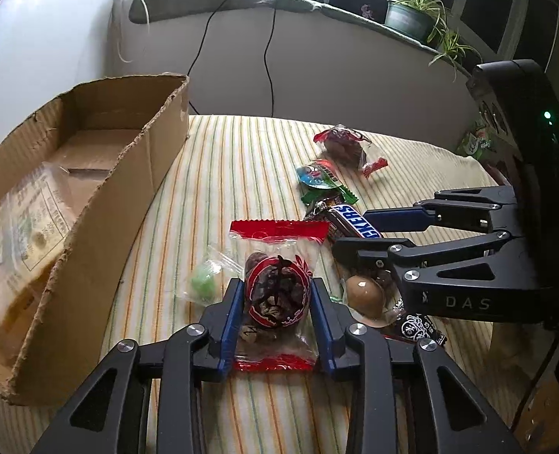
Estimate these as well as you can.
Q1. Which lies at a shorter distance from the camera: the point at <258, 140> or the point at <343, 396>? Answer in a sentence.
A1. That would be the point at <343, 396>.

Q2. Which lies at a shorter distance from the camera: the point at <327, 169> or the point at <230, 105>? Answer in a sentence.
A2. That would be the point at <327, 169>.

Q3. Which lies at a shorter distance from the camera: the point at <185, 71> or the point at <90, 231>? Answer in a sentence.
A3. That would be the point at <90, 231>.

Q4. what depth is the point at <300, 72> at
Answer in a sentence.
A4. That's 48.7 centimeters.

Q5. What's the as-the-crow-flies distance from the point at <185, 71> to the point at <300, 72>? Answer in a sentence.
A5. The distance is about 27.2 centimeters.

